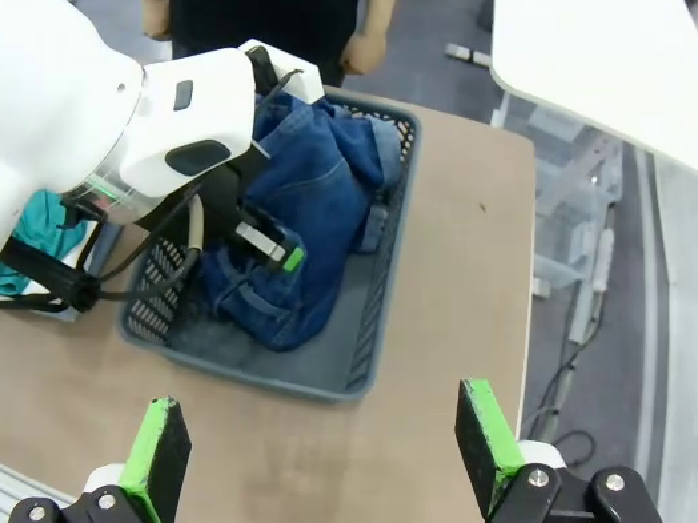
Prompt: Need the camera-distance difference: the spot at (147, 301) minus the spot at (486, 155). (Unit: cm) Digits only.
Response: -21.7

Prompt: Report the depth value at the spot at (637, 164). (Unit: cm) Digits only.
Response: 189.0

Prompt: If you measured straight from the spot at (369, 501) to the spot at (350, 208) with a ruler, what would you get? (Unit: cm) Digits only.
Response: 29.8

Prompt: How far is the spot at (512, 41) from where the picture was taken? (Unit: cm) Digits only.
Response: 77.3

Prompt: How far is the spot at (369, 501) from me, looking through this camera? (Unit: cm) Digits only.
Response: 45.6

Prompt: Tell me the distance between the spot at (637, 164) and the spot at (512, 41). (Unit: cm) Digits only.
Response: 150.3

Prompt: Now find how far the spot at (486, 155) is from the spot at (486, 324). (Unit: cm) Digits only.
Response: 24.2

